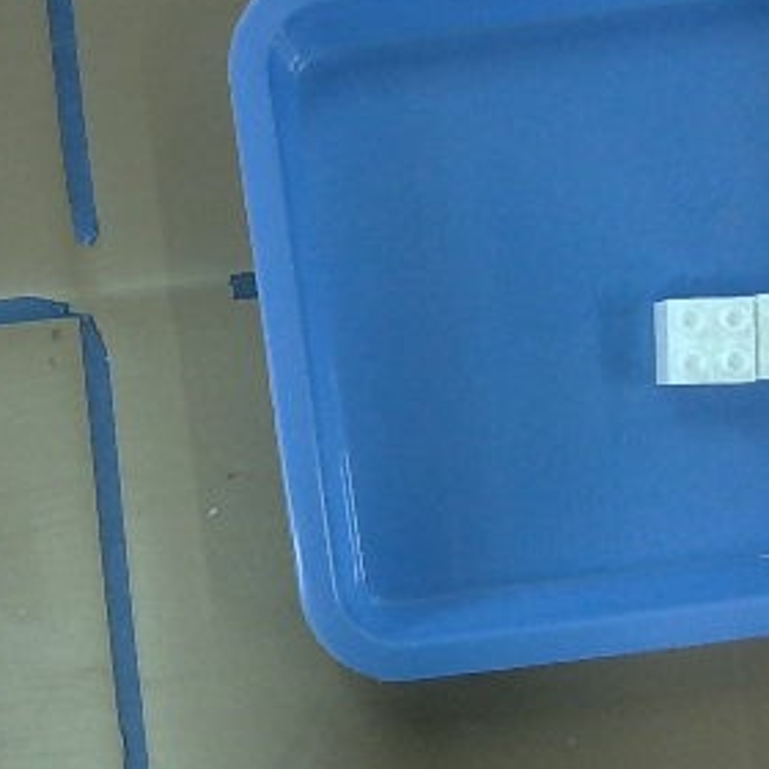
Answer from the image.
* **the block @ x=701, y=333 depth (from camera):** 475 mm.
* **grip width for the block @ x=701, y=333:** 35 mm.
